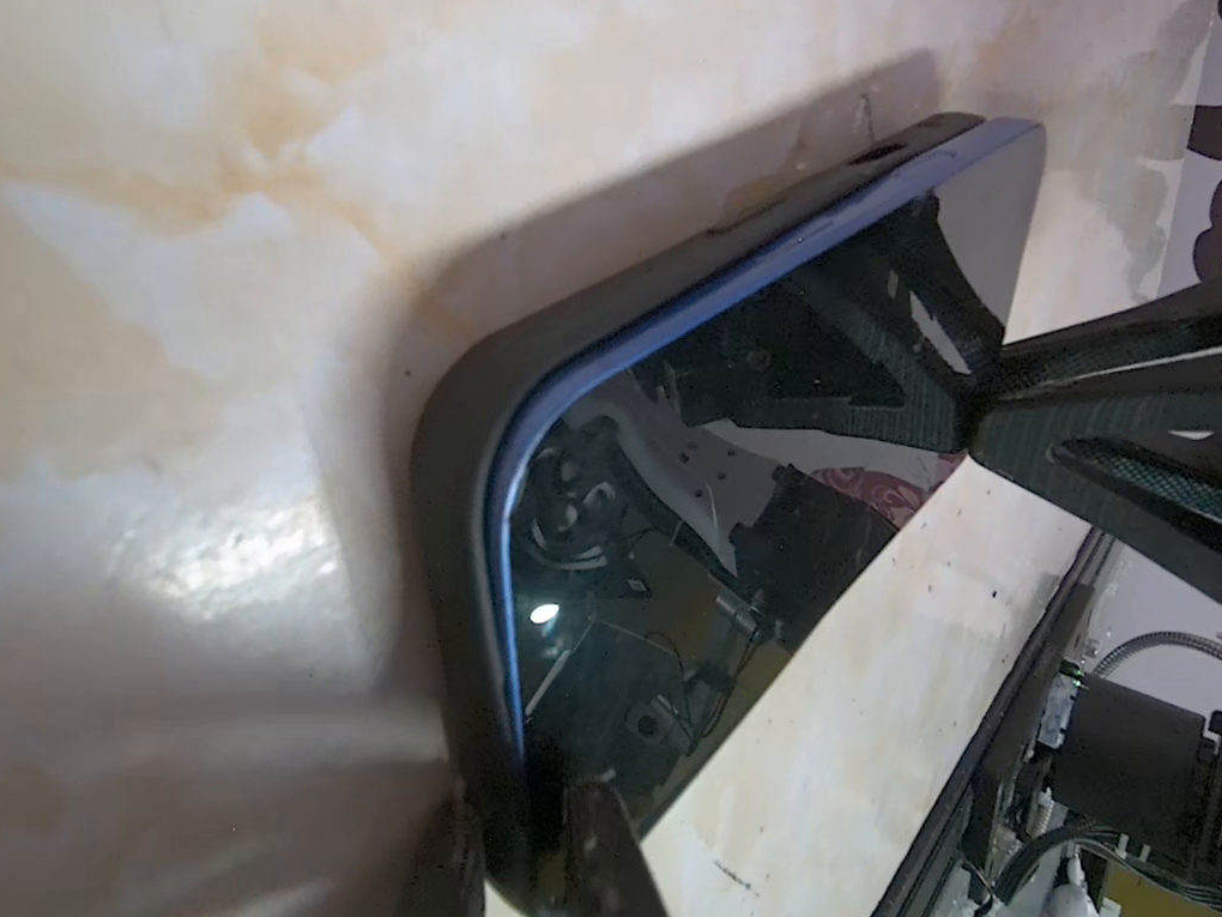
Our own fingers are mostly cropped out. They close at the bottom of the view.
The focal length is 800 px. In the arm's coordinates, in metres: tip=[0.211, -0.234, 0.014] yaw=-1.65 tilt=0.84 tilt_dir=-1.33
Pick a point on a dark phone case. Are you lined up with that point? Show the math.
Dark phone case: at (449, 511)
Where the gripper would land if it went straight down: (512, 850)
Offset right in the image ≈ -0.009 m
Offset up in the image ≈ 0.042 m
Image right, in the arm's axes = (cos(yaw), sin(yaw)) = (cos(-1.65), sin(-1.65)) = (-0.079, -0.997)
Image up, in the arm's axes = (-sin(yaw), cos(yaw)) = (0.997, -0.079)
Move = offset right × image right + offset up × image up = -0.009 × (-0.079, -0.997) + 0.042 × (0.997, -0.079) = (0.043, 0.006) m
New position = tip + move = (0.211, -0.234) + (0.043, 0.006) = (0.254, -0.228) m
Distance to move = √(0.043² + 0.006²) = 0.043 m
Lined up (within 0.02 m)? 0.043 ≥ 0.02, so no
